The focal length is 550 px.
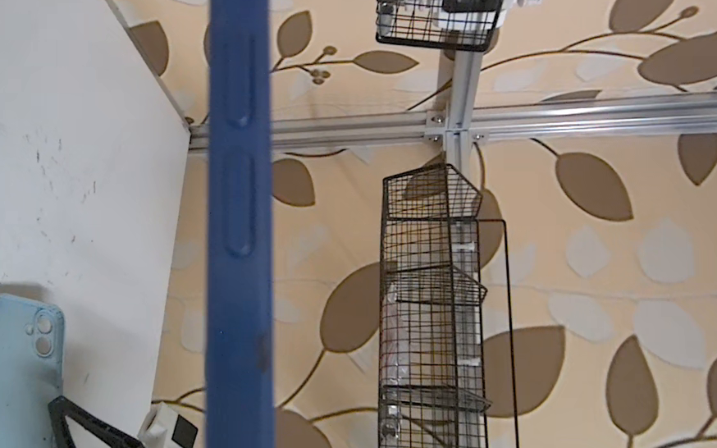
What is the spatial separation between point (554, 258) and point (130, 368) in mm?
566

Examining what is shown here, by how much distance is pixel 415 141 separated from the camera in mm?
874

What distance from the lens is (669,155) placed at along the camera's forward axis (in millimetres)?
844

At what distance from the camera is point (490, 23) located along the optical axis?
442 millimetres

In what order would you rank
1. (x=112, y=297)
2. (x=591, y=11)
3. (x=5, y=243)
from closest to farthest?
(x=5, y=243)
(x=112, y=297)
(x=591, y=11)

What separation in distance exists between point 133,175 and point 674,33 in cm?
65.3

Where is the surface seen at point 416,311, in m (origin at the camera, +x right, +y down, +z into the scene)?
(0.064, 0.103, 0.715)

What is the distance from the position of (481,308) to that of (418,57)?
0.311m

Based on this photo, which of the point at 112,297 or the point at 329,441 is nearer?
the point at 112,297

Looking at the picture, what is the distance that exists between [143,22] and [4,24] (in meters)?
0.264

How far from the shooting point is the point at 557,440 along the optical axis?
71.0cm

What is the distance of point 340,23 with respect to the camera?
0.695 metres

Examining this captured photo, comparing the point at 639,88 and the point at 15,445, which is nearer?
the point at 15,445

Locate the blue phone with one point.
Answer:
(239, 92)

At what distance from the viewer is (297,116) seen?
86.6 centimetres

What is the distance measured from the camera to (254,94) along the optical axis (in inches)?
2.73

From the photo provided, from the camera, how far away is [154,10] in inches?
25.74

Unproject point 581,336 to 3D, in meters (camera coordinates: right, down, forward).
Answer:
(0.264, 0.133, 0.756)
